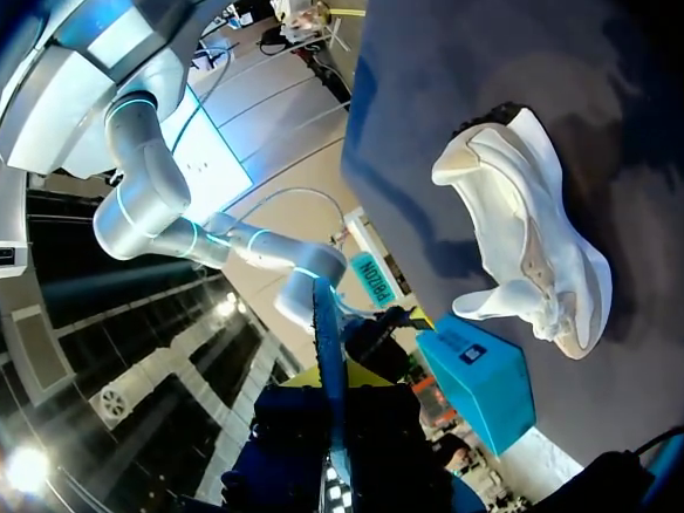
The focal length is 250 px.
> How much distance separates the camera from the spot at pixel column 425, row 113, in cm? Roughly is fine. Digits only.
31
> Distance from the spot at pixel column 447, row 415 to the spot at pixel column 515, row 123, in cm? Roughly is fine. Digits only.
379
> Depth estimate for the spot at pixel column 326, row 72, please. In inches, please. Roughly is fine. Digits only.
77
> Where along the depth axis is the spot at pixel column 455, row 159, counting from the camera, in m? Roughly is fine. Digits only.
0.17
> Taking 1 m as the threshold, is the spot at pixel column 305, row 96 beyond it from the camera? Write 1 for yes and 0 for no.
1
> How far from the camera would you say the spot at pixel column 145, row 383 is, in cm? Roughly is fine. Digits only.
303
